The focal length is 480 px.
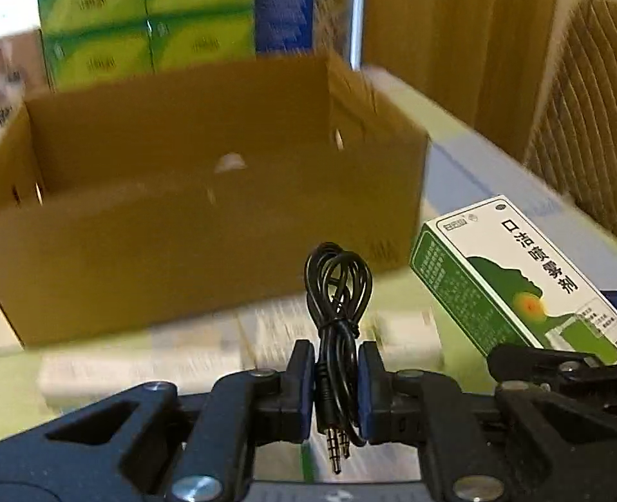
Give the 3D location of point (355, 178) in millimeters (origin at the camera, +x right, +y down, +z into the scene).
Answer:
(32, -50, 328)

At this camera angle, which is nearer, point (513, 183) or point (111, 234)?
point (111, 234)

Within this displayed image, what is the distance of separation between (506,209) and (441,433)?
0.574 ft

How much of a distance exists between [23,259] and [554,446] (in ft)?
1.04

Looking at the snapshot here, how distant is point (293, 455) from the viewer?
0.863 ft

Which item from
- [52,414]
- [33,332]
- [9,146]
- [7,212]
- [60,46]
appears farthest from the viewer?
[60,46]

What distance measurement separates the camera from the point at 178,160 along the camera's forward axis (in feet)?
1.65

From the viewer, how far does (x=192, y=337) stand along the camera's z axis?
0.36 meters

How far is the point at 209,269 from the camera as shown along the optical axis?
34.0 centimetres

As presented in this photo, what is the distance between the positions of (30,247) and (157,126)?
0.23 meters

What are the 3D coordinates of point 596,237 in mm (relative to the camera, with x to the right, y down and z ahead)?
(303, -12, 442)

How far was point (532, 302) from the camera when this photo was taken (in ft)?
0.62

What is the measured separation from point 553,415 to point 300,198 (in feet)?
0.85

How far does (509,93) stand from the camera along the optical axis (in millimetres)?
977

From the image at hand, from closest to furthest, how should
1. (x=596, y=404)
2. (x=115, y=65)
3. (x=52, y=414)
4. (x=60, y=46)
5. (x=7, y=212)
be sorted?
(x=596, y=404)
(x=7, y=212)
(x=52, y=414)
(x=60, y=46)
(x=115, y=65)

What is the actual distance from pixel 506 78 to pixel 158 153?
799mm

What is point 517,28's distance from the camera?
878 mm

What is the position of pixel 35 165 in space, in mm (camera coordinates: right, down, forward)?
(-285, -86, 436)

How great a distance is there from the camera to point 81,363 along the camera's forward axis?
24.6cm

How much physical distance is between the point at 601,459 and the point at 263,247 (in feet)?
0.97

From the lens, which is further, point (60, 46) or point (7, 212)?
point (60, 46)

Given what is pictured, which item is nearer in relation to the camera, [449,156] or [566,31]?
[449,156]

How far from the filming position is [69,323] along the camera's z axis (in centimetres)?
33.0
